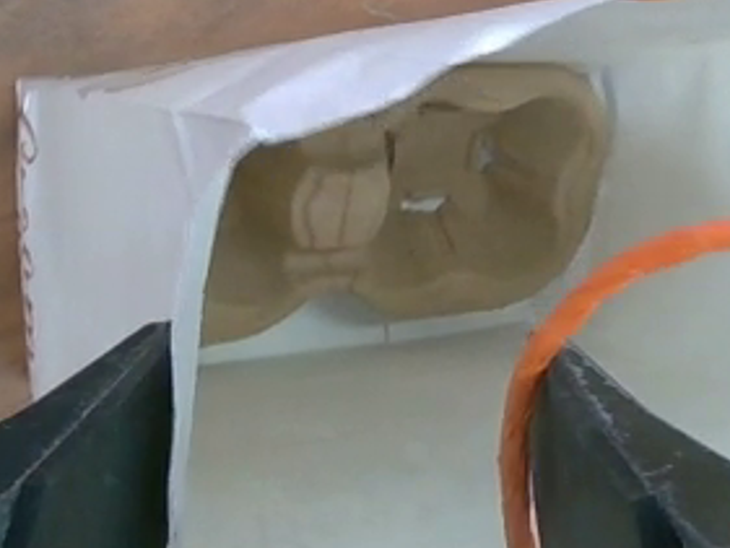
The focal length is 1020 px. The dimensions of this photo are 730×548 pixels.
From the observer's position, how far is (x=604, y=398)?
11.4cm

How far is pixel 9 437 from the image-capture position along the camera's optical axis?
0.101m

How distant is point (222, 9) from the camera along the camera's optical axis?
385mm

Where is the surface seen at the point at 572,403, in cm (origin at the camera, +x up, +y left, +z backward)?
(-1.5, -2.4, -11.6)

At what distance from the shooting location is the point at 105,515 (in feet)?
0.365

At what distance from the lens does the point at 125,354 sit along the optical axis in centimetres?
12.9

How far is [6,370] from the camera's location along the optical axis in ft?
1.243

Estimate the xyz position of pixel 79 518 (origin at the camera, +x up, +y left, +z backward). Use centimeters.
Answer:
(-2.3, 2.8, -10.2)

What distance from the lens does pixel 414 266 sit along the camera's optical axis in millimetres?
388

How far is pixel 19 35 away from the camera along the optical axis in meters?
0.360

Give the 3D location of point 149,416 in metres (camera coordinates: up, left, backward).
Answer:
(-0.017, 0.026, -0.128)

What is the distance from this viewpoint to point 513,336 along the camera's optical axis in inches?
17.17

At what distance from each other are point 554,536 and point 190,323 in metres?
0.054
